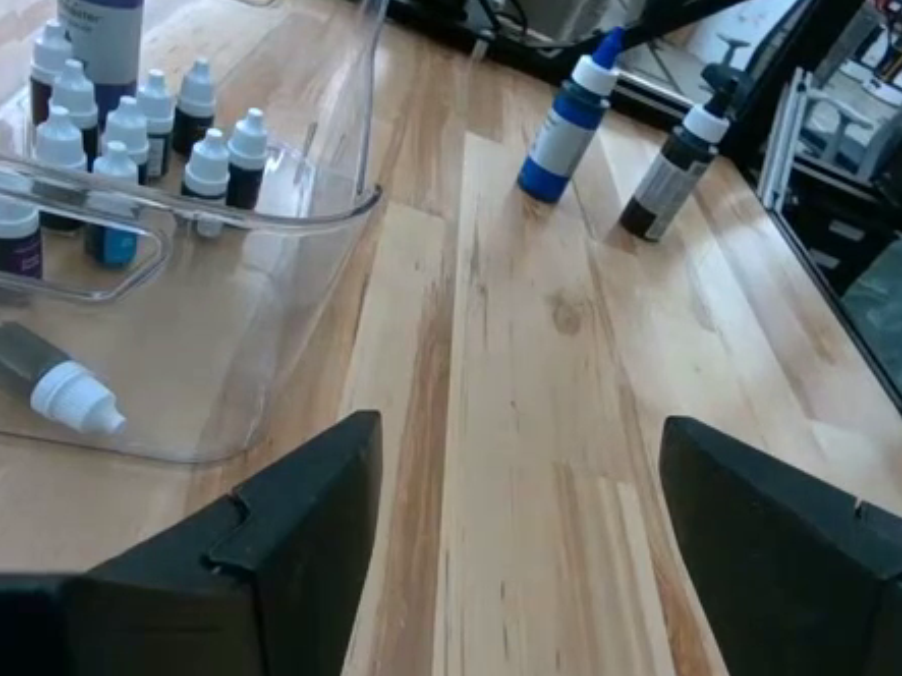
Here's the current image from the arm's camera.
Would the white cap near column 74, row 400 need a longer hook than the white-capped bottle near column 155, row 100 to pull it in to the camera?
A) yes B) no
B

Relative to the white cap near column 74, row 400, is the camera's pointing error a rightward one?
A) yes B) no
A

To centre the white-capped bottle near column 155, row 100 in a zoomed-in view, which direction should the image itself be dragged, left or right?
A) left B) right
B

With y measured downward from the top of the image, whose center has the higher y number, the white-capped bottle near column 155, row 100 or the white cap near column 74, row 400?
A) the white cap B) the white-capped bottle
A

